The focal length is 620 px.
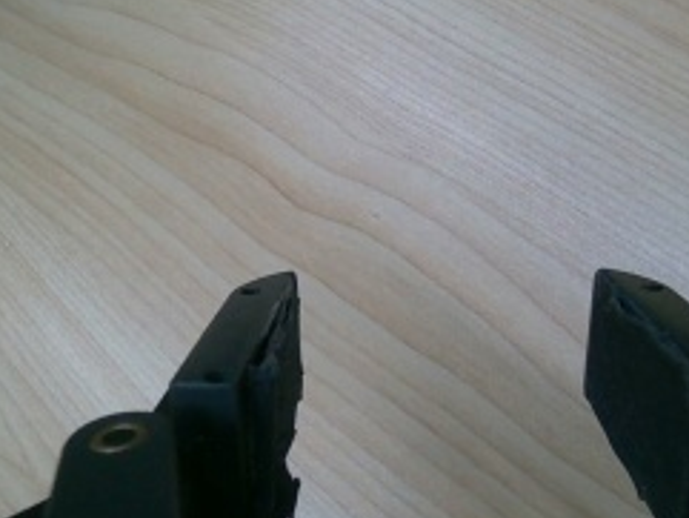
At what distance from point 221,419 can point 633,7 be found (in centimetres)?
18.0

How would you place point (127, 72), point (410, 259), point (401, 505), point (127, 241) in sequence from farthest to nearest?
point (127, 72)
point (127, 241)
point (410, 259)
point (401, 505)

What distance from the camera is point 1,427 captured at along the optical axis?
18.6cm

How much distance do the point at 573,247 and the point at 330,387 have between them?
7.6 cm

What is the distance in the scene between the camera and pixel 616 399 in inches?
3.45

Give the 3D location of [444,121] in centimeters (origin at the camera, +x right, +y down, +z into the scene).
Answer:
(3.1, -4.1, 18.6)

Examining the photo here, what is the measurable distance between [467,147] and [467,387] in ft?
0.231

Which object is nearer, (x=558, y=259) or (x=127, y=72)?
(x=558, y=259)

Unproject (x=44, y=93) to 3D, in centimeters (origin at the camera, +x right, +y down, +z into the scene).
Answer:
(-10.3, -5.7, 22.4)

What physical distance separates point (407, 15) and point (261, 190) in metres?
0.074

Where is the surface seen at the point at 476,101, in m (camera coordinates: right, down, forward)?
(0.040, -0.047, 0.186)

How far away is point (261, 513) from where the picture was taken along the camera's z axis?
76mm

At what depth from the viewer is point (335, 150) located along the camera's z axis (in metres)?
0.191

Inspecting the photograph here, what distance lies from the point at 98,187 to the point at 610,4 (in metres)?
0.171

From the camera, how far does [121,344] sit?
0.612ft

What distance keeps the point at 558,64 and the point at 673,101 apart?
0.035 meters

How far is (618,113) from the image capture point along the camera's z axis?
0.175 meters

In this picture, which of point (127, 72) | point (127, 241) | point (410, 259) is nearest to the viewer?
point (410, 259)

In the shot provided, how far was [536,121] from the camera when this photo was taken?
0.180 meters

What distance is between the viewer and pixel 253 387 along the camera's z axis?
0.247 ft

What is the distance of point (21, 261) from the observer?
0.204 meters

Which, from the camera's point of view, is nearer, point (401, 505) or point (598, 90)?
point (401, 505)
